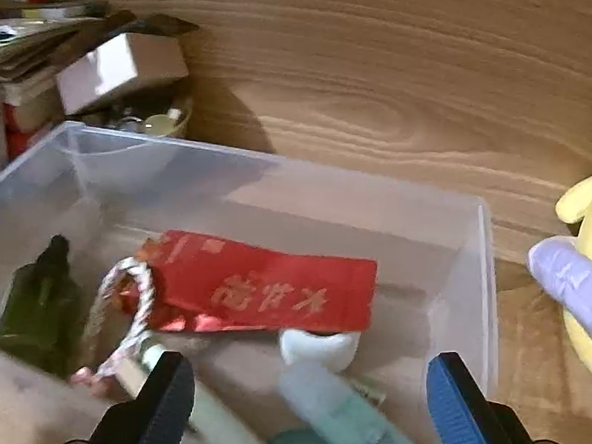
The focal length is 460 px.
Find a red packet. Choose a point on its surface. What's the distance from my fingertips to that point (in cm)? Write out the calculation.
Where the fingertips would meet: pixel (310, 376), depth ~ 12.9 cm
Red packet: pixel (214, 283), depth ~ 22.7 cm
Ahead = object depth - fingertip depth = 22.7 - 12.9 = 9.8 cm
Right of the fingertips ~ -4.8 cm
Down from the fingertips ~ -2.0 cm
Total distance = sqrt(ahead**2 + right**2 + down**2) = sqrt(9.8**2 + (-4.8)**2 + (-2.0)**2) = 11.1 cm
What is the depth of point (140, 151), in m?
0.253
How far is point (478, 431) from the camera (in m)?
0.080
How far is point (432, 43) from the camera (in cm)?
26.8
